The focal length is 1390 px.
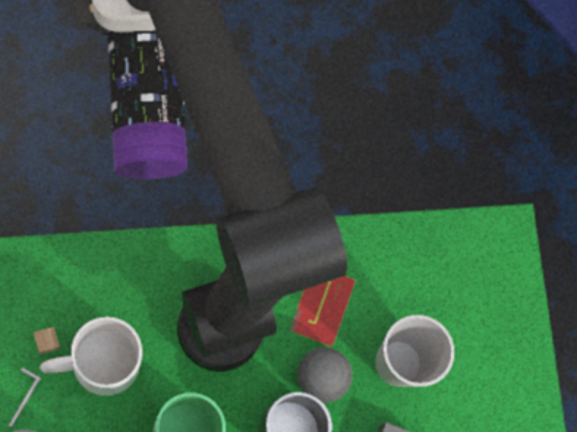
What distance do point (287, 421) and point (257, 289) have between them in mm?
571

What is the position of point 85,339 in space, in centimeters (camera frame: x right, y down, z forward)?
(-23.7, 14.4, 161.1)

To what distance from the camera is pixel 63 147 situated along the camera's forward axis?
94.09 inches

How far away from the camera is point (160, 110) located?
4.616ft

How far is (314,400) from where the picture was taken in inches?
61.01

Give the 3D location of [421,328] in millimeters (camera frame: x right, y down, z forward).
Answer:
(150, 128, 1594)

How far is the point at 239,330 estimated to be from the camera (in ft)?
4.693

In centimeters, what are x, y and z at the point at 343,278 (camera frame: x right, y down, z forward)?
(6.5, 7.5, 167.1)

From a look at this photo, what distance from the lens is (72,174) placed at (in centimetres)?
238.1

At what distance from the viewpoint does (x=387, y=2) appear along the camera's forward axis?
2.530 meters

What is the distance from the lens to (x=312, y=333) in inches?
65.00

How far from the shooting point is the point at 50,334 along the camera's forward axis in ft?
5.221

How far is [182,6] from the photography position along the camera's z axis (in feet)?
3.795
